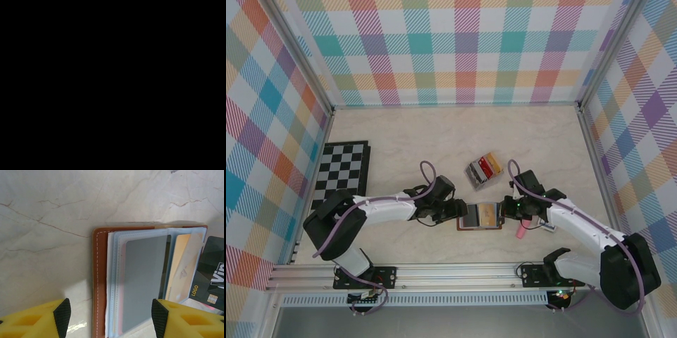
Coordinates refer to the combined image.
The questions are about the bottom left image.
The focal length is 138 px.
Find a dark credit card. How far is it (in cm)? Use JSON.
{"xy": [211, 275], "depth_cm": 16.4}
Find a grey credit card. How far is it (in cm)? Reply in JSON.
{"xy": [145, 275], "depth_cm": 11.7}
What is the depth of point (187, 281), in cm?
16.7
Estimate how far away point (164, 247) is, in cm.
12.2
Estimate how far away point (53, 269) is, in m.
0.087
